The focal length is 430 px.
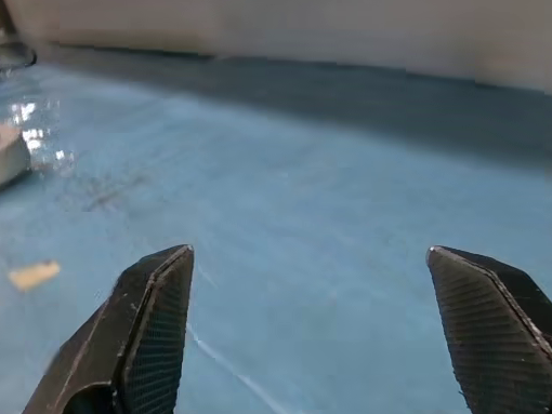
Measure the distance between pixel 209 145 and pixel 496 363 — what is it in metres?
0.369

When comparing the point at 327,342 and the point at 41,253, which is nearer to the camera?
the point at 327,342

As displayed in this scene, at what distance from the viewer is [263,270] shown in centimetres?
24.8

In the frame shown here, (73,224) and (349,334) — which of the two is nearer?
(349,334)

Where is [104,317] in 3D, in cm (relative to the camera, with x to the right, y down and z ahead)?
(-2.8, 1.8, 6.9)

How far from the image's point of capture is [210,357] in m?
0.197

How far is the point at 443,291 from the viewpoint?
0.318 ft

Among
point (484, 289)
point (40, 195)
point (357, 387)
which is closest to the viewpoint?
point (484, 289)

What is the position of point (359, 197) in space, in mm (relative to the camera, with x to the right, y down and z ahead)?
(60, -7, 307)

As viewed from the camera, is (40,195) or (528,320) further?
(40,195)

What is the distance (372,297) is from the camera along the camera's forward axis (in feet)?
0.721

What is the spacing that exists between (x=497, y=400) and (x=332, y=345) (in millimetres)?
127

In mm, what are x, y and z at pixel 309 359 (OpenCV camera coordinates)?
(15, 69, 191)

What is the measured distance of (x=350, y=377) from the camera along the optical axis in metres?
0.181

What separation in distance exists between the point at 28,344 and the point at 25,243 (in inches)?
4.33

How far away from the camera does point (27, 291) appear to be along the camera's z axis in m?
0.258

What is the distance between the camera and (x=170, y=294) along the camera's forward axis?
0.267 ft

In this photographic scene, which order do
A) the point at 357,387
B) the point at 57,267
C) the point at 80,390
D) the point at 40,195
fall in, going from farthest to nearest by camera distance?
1. the point at 40,195
2. the point at 57,267
3. the point at 357,387
4. the point at 80,390

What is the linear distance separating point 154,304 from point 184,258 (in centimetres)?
2.1

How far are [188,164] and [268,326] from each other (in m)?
0.215

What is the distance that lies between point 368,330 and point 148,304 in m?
0.152

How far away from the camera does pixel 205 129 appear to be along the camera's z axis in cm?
45.6

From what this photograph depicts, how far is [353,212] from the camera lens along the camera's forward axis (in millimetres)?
291
